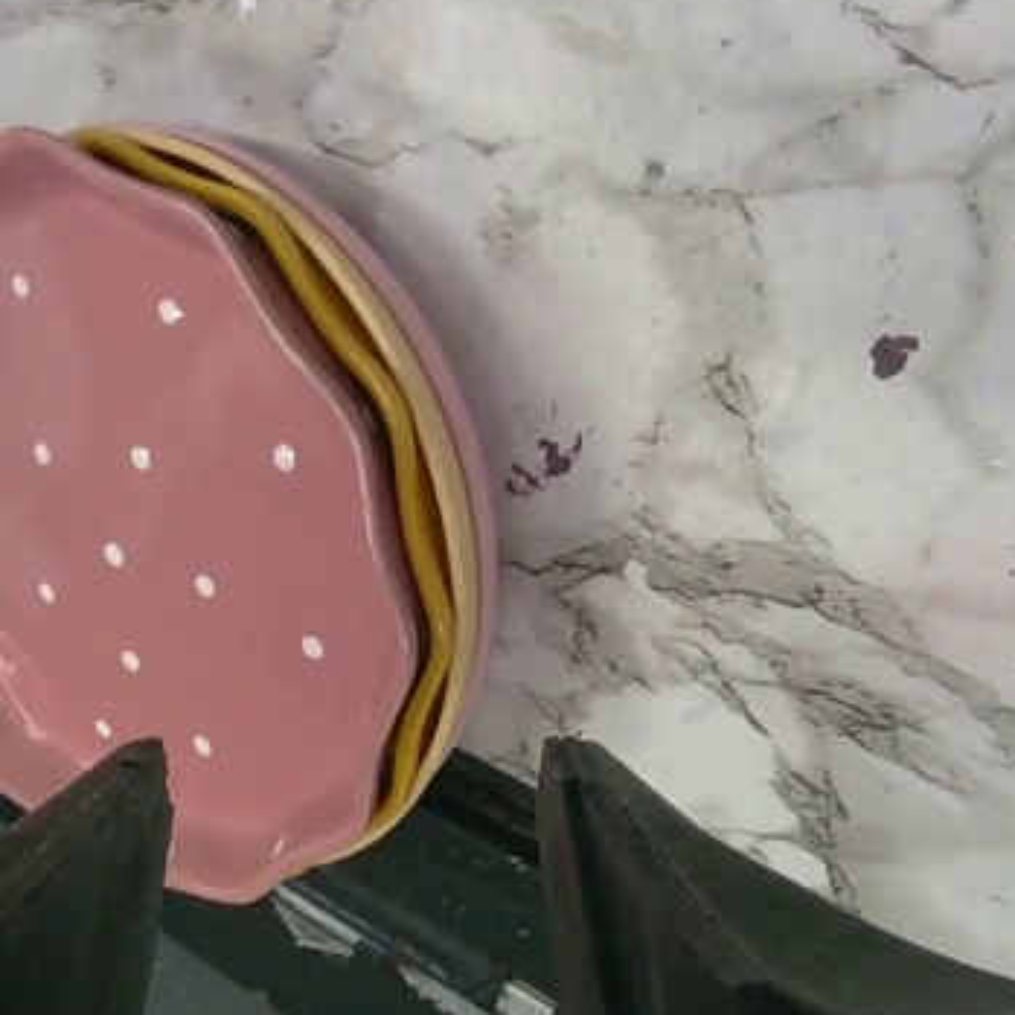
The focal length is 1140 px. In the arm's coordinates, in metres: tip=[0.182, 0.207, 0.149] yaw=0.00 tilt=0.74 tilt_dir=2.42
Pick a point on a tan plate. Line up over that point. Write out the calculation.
Tan plate: at (437, 440)
Going straight down, the gripper lands at: (727, 496)
Offset right in the image ≈ -0.047 m
Offset up in the image ≈ 0.016 m
Image right, in the arm's axes = (cos(yaw), sin(yaw)) = (cos(0.00), sin(0.00)) = (1.000, 0.000)
Image up, in the arm's axes = (-sin(yaw), cos(yaw)) = (0.000, 1.000)
Move = offset right × image right + offset up × image up = -0.047 × (1.000, 0.000) + 0.016 × (0.000, 1.000) = (-0.047, 0.016) m
Target = tip + move = (0.182, 0.207) + (-0.047, 0.016) = (0.135, 0.223) m
Length of the move = √((-0.047)² + 0.016²) = 0.050 m
Lined up before the move (within 0.02 m)? 0.050 ≥ 0.02, so no
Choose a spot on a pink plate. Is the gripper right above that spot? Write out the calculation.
Pink plate: at (114, 490)
Going straight down, the gripper lands at: (727, 496)
Offset right in the image ≈ -0.141 m
Offset up in the image ≈ -0.007 m
Image right, in the arm's axes = (cos(yaw), sin(yaw)) = (cos(0.00), sin(0.00)) = (1.000, 0.000)
Image up, in the arm's axes = (-sin(yaw), cos(yaw)) = (0.000, 1.000)
Move = offset right × image right + offset up × image up = -0.141 × (1.000, 0.000) + (-0.007) × (0.000, 1.000) = (-0.141, -0.007) m
Target = tip + move = (0.182, 0.207) + (-0.141, -0.007) = (0.041, 0.200) m
Length of the move = √((-0.141)² + (-0.007)²) = 0.141 m
Lined up (within 0.02 m)? 0.141 ≥ 0.02, so no
